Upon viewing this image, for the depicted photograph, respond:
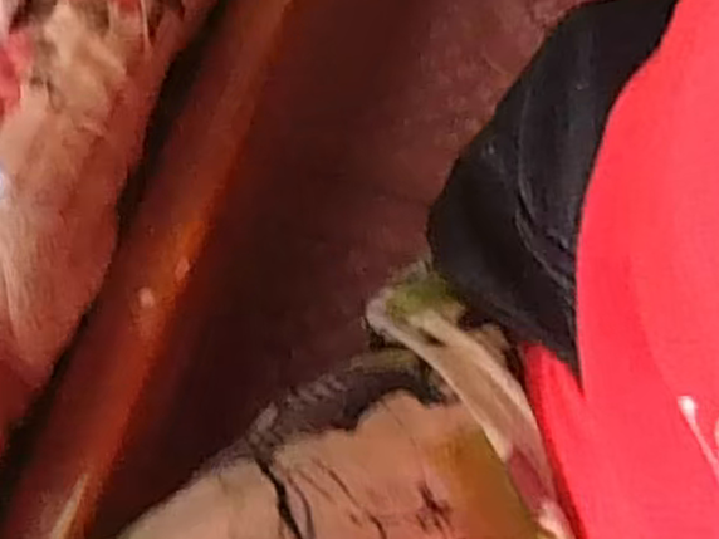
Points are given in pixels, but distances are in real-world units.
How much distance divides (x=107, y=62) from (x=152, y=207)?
0.07 m

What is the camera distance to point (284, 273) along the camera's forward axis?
78.8 centimetres

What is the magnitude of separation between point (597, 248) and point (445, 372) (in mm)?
85

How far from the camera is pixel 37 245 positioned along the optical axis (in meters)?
0.31

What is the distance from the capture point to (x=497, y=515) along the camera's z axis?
35.3cm

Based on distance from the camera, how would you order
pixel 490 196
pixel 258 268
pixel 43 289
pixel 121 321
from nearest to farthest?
pixel 43 289 → pixel 121 321 → pixel 490 196 → pixel 258 268

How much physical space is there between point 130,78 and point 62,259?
8.0 cm

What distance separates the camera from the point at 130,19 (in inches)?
13.98

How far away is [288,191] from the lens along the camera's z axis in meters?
0.81

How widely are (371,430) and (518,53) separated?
0.61 meters

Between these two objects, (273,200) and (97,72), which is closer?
(97,72)

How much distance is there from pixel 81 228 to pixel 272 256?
1.517ft

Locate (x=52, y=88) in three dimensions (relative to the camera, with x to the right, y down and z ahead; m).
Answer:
(-0.115, -0.068, 0.336)

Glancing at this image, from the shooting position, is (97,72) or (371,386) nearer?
(97,72)

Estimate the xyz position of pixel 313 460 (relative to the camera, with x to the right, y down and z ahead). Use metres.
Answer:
(-0.018, 0.070, 0.339)

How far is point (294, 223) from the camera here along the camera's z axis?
2.641ft

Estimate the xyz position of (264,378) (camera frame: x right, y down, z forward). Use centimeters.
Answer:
(-7.8, 8.8, 74.5)

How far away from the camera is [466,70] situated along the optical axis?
872 millimetres

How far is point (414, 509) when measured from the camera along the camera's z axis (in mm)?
338

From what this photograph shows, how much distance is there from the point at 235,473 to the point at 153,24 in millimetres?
180

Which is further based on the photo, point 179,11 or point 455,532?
point 179,11

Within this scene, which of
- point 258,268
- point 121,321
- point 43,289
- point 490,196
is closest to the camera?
point 43,289

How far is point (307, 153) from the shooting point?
0.82 m
